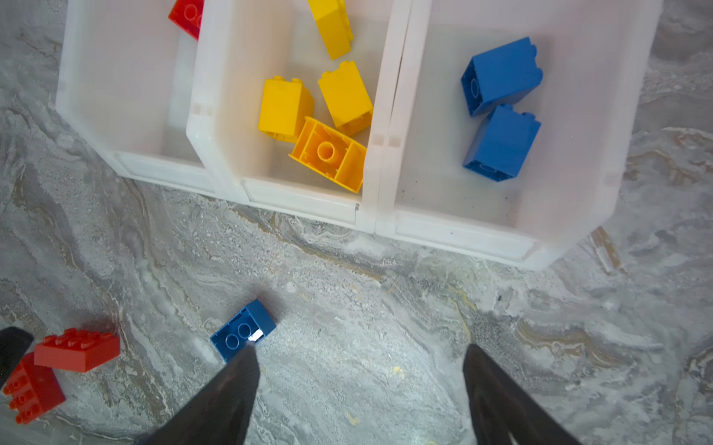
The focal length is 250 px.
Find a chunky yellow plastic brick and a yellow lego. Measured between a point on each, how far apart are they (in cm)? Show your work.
Chunky yellow plastic brick: at (342, 87), depth ≈ 19.0 cm
Yellow lego: at (288, 102), depth ≈ 19.8 cm
Offset in the image plane ≈ 4.4 cm
Depth offset = 19.8 - 19.0 = 0.8 cm
Straight-line distance = sqrt(offset in the image plane^2 + depth offset^2) = sqrt(4.4^2 + 0.8^2) = 4.5 cm
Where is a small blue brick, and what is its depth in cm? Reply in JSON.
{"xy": [501, 75], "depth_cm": 17.2}
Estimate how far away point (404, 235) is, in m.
0.184
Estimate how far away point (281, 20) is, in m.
0.208
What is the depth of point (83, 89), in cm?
18.7
